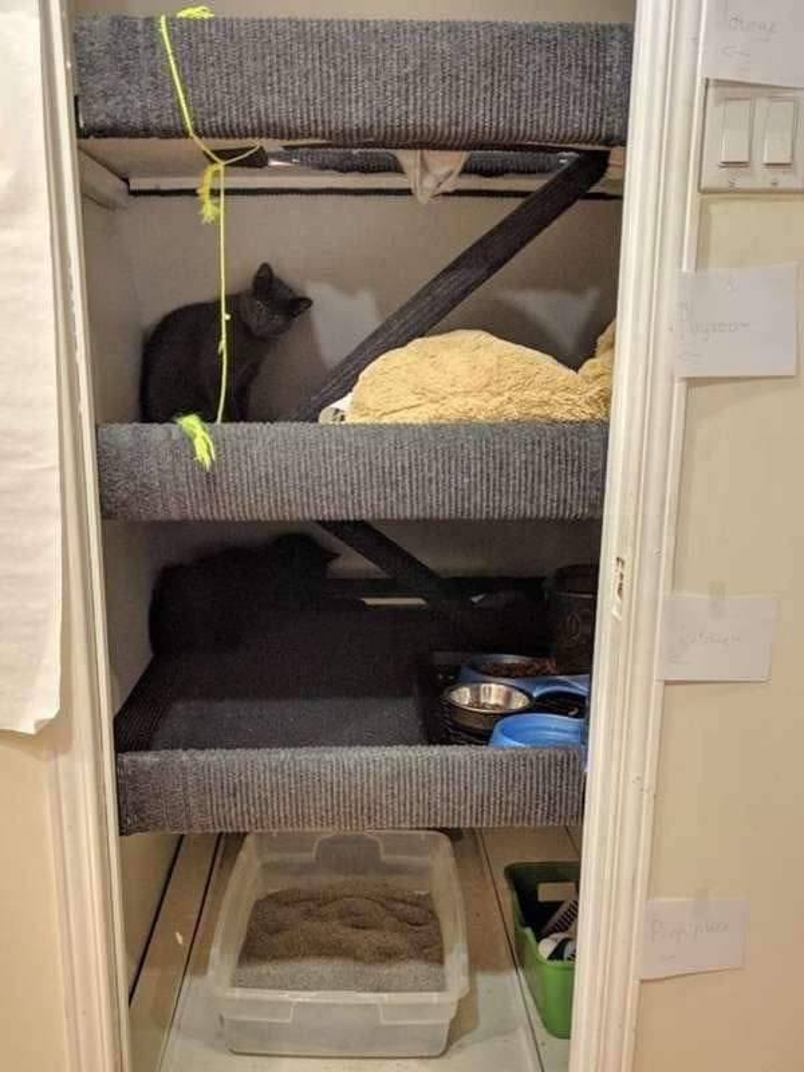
### Could you tell me the width of the handwritten note on wall at pixel (x=717, y=638)?
around 0.4 ft

### Let me know the length of the gray carpet platform at pixel (x=361, y=79).
around 1.9 ft

### How much distance separates the camera from the clear plastic litter box?
around 5.2 ft

### The handwritten note on wall at pixel (x=717, y=638) and the green plastic bin: which of them is farther from the lens?
the green plastic bin

